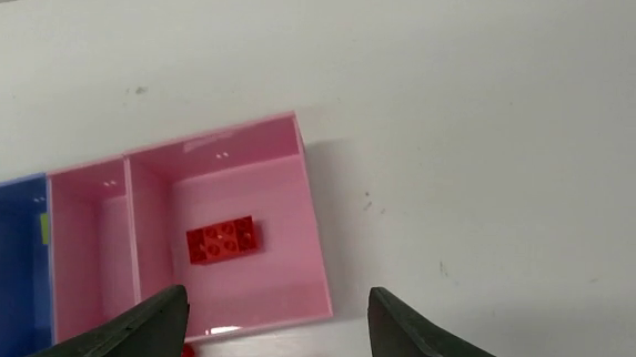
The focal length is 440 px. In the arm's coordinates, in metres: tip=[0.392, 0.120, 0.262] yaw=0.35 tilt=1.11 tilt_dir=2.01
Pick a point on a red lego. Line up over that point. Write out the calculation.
Red lego: at (230, 238)
Where the gripper would land: (338, 326)
Gap right in the image ≈ -0.092 m
Gap up in the image ≈ 0.076 m
Image right, in the arm's axes = (cos(yaw), sin(yaw)) = (cos(0.35), sin(0.35)) = (0.939, 0.343)
Image up, in the arm's axes = (-sin(yaw), cos(yaw)) = (-0.343, 0.939)
Move = gap right · image right + gap up · image up = -0.092 · (0.939, 0.343) + 0.076 · (-0.343, 0.939) = (-0.112, 0.040) m
New position = tip + move = (0.392, 0.120) + (-0.112, 0.040) = (0.280, 0.160) m
Length of the move = √((-0.112)² + 0.040²) = 0.119 m
Lined up to begin with (within 0.02 m)? 0.119 ≥ 0.02, so no
